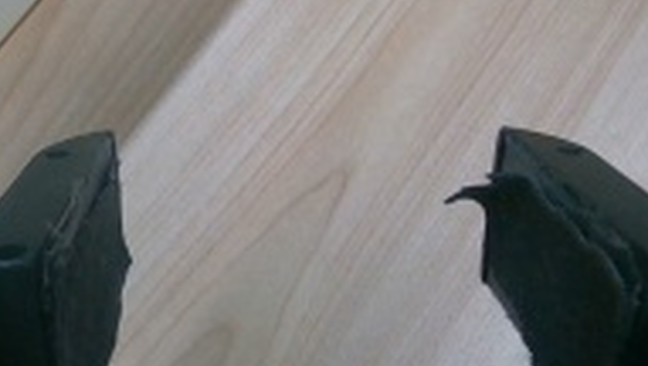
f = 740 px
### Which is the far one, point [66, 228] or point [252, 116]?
Point [252, 116]

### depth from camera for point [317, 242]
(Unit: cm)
About 17.9 centimetres

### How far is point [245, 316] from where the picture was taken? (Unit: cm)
About 17.1 centimetres

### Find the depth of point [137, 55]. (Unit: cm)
About 18.6 centimetres

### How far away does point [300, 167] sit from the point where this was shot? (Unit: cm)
About 18.3 centimetres

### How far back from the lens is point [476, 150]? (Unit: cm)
About 19.2 centimetres

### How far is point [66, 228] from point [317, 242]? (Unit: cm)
About 10.2 centimetres

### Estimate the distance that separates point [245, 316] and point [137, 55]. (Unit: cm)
About 7.2 centimetres

